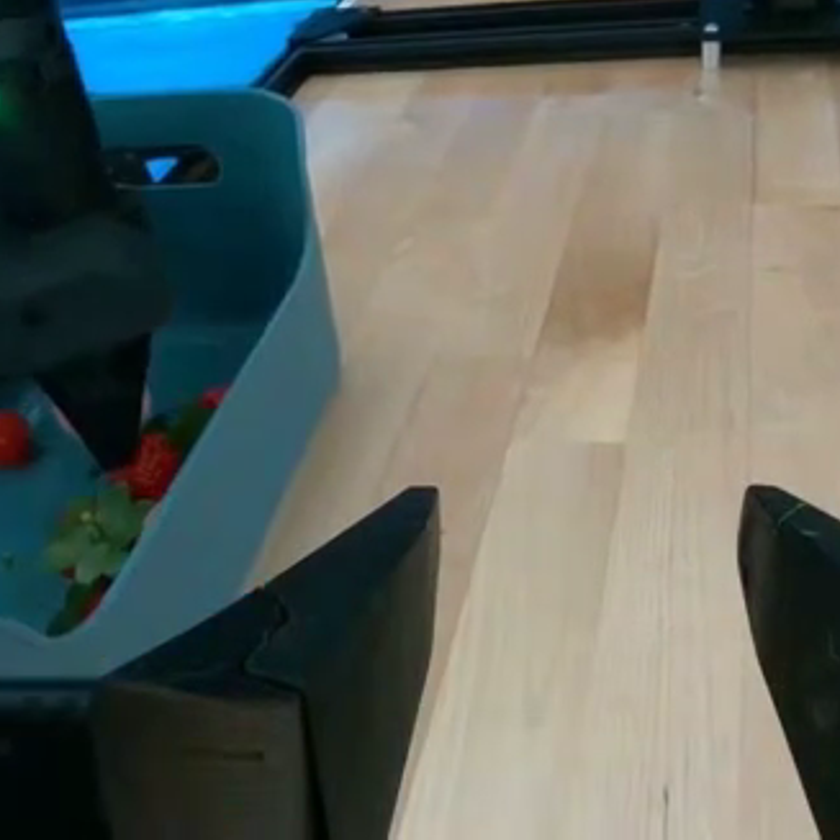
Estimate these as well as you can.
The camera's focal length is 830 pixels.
| the red strawberry located at (147,476) depth along approach from the gripper tips | 19 cm |
| the red strawberry located at (147,476) lateral position vs fingertips | left: 15 cm |
| the red cherry located at (1,430) lateral side vs the fingertips | left |
| the red cherry located at (1,430) forward separation from fingertips along the gripper's pointing direction | 23 cm |
